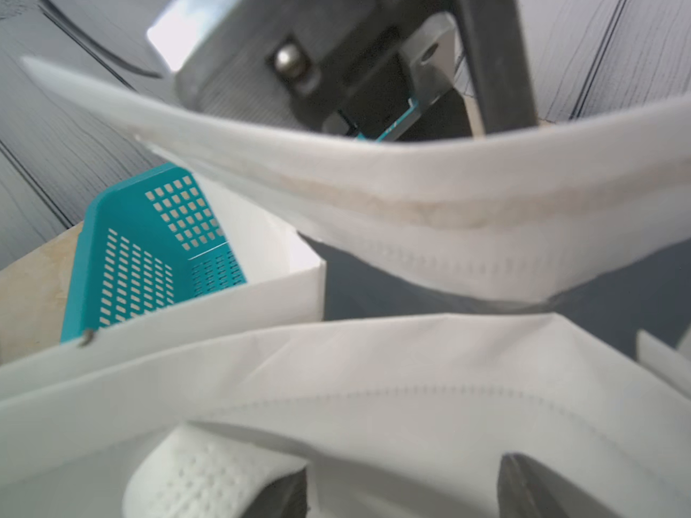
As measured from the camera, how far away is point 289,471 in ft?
0.286

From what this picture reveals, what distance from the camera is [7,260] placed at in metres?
0.459

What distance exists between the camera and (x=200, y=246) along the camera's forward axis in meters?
0.433

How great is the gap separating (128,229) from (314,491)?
1.228ft

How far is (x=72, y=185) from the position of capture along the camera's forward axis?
501mm

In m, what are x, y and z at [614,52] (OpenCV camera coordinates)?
(0.340, -0.243, 0.407)

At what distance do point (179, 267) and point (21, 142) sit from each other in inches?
11.48

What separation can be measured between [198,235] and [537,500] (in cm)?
41.6

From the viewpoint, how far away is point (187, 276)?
426 millimetres

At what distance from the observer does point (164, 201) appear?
405 mm

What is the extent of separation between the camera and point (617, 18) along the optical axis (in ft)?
1.298

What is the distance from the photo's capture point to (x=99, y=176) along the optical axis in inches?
19.87

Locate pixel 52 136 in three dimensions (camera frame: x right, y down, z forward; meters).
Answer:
(-0.375, -0.150, 0.529)

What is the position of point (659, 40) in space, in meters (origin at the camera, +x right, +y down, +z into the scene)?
(0.375, -0.244, 0.378)

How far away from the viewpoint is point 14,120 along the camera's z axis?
54.1 cm
